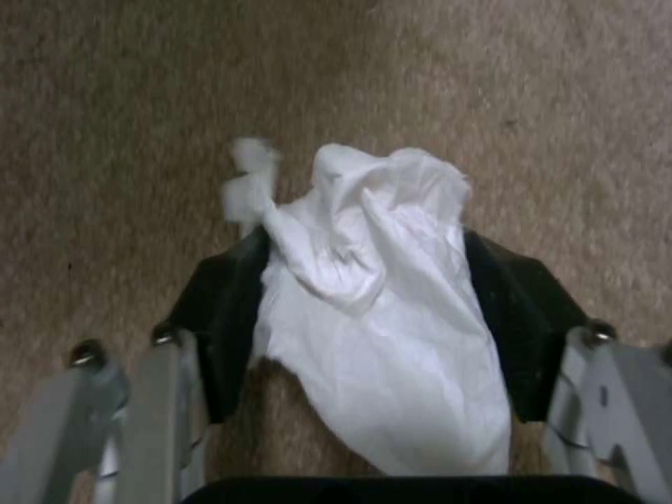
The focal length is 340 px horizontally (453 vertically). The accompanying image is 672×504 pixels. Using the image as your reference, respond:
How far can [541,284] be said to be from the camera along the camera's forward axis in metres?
0.096

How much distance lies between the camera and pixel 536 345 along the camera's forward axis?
0.088 meters
